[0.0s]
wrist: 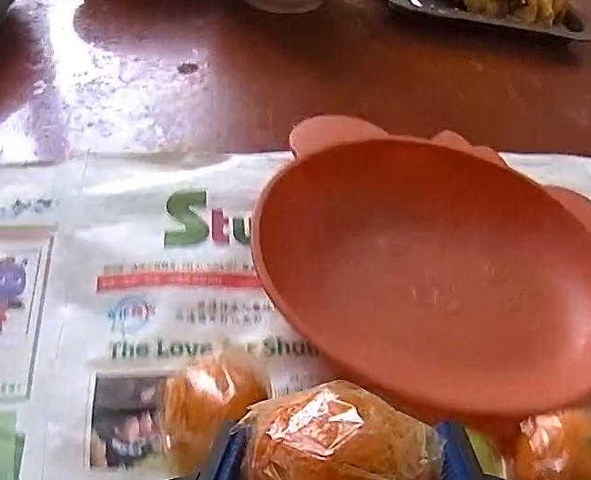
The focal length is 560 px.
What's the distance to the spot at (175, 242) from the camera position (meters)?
About 0.231 m.

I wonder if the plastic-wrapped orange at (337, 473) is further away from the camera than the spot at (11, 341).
No.

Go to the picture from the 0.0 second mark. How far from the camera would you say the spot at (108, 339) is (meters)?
About 0.201 m.

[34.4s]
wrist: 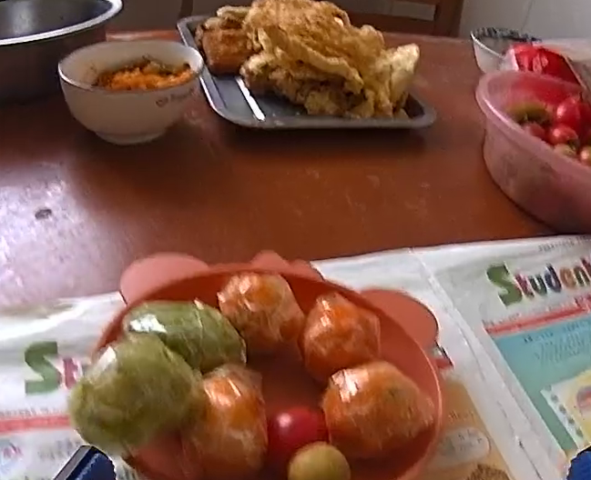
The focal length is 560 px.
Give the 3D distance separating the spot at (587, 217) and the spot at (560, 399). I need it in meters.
About 0.173 m.

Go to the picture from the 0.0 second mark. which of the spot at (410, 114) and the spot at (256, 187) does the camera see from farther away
The spot at (410, 114).

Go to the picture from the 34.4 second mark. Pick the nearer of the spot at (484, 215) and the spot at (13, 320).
The spot at (13, 320).

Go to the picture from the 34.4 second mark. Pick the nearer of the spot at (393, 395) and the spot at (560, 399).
The spot at (393, 395).

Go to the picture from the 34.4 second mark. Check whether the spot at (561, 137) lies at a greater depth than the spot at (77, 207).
Yes.

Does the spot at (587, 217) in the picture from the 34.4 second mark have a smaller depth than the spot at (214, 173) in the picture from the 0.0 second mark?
No.

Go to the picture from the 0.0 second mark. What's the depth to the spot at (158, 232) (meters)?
About 0.234 m.

